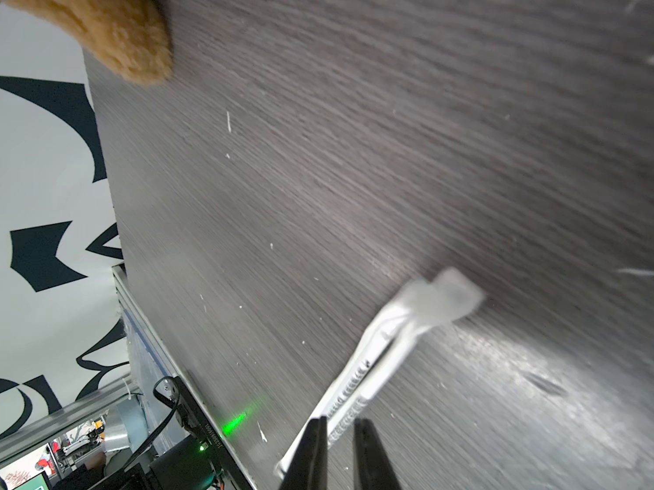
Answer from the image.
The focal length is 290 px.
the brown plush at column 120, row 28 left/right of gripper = Left.
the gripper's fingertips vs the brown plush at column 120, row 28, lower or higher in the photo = Lower.
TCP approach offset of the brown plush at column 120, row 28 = 0.128m.
